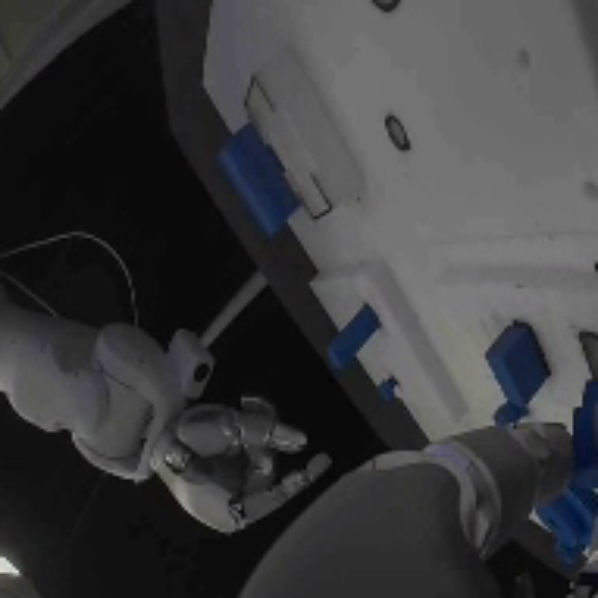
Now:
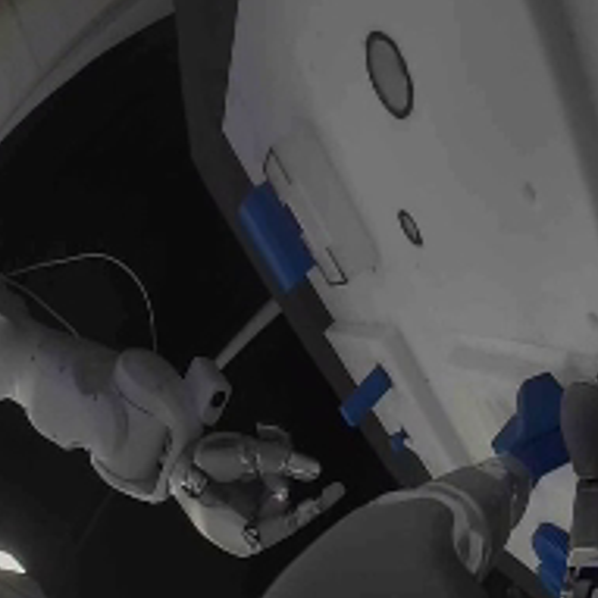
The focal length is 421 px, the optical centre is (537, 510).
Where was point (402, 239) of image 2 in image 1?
[389, 149]
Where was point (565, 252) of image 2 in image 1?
[563, 122]
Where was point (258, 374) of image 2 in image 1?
[243, 347]
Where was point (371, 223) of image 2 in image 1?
[356, 145]
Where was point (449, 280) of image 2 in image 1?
[439, 185]
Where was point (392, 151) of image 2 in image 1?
[380, 50]
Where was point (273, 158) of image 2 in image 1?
[256, 86]
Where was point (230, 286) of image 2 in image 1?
[212, 260]
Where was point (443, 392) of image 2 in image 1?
[432, 327]
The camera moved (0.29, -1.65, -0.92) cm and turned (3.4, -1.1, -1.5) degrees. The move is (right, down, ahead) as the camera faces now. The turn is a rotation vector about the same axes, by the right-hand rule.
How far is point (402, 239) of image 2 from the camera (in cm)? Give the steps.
Match in image 1: (389, 149)
Lens distortion: too large to triangulate
Estimated depth ≈ 14.6 cm
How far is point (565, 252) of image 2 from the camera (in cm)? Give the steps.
Match in image 1: (563, 122)
Lens distortion: too large to triangulate
Estimated depth ≈ 9.5 cm
